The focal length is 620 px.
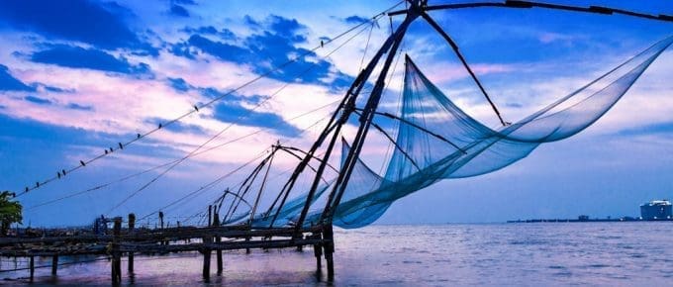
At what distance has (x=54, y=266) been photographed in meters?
18.0

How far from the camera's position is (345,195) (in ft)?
57.0

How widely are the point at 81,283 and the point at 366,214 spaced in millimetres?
7339

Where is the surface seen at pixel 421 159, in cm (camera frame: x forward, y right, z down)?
(1109, 151, 29)

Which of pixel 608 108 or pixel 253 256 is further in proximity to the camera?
pixel 253 256

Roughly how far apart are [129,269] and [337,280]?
7.14 m

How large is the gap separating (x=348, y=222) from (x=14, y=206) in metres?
14.6

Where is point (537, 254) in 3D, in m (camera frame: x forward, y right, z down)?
(31.06, 10.08, 5.57)

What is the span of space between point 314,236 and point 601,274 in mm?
9455

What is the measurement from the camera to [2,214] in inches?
872

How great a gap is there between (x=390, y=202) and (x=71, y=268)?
14174mm

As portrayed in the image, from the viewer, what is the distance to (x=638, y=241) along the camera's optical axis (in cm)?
4656

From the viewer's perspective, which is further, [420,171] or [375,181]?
[375,181]

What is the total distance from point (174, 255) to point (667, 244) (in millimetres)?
31628

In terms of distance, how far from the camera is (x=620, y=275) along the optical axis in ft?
63.0

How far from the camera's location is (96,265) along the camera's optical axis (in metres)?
23.2

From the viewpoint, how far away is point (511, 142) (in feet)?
29.9

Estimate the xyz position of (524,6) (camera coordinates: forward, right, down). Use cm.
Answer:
(811, 245, -179)

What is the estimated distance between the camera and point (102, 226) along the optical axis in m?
32.6

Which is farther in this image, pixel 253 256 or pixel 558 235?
pixel 558 235

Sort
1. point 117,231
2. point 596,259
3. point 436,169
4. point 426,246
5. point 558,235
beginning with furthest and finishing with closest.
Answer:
point 558,235, point 426,246, point 596,259, point 117,231, point 436,169

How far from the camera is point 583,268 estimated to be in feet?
71.1

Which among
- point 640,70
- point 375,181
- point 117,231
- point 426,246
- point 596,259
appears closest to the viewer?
point 640,70
